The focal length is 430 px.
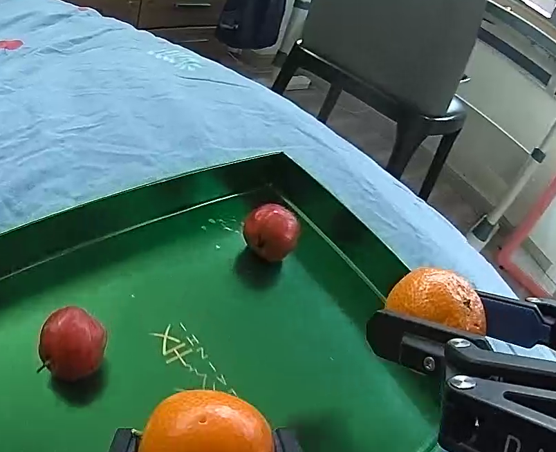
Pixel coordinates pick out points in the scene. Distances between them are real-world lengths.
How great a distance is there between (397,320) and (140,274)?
0.15m

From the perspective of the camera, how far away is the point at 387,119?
1.97 meters

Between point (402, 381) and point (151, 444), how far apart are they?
0.18 meters

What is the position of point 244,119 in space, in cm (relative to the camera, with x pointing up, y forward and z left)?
(10.5, 40.6, 2.9)

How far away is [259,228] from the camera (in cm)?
25.6

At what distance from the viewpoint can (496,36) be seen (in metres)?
0.84

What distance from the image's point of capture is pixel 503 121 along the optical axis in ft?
4.24

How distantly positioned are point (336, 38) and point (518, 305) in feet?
3.15

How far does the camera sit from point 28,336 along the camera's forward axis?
0.601 feet

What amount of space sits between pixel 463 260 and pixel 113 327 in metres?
0.28

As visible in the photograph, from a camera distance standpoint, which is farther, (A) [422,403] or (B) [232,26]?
(B) [232,26]

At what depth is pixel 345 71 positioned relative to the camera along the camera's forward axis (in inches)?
39.26

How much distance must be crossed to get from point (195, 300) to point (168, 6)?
61.75 inches

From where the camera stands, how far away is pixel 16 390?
0.528 ft

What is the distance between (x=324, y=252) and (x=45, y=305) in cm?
18.4

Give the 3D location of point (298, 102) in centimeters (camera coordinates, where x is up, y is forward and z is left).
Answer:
(54.0, 179.9, -10.2)

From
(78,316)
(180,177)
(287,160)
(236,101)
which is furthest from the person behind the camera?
(236,101)

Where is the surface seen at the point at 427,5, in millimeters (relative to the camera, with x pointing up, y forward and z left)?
(500, 806, -341)

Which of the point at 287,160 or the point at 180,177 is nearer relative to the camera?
the point at 180,177

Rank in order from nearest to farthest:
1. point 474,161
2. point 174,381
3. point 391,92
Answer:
point 174,381, point 391,92, point 474,161

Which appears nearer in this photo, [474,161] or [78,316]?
[78,316]

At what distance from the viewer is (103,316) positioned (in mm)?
206

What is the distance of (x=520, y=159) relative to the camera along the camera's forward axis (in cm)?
127.7
